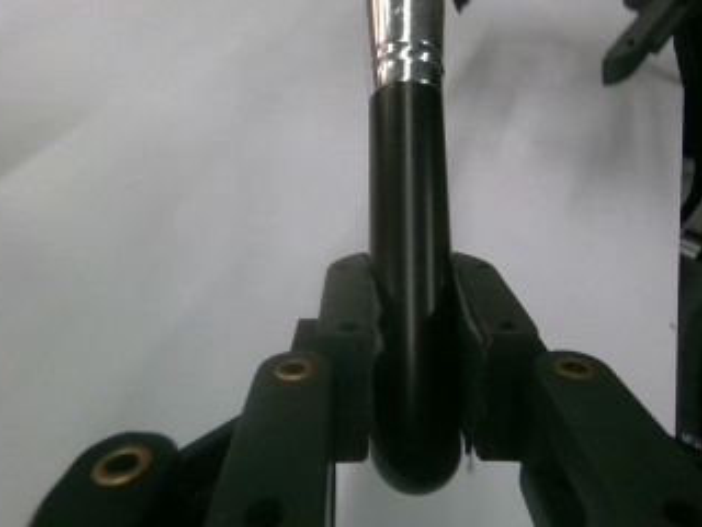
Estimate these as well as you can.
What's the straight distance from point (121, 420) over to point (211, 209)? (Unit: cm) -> 9.2 centimeters.
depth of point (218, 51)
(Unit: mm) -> 277 millimeters.
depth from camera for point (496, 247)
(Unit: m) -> 0.216 meters.
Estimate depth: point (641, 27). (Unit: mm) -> 196 millimeters.
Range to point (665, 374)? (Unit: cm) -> 18.7 centimeters.
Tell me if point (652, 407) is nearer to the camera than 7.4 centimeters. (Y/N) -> N.
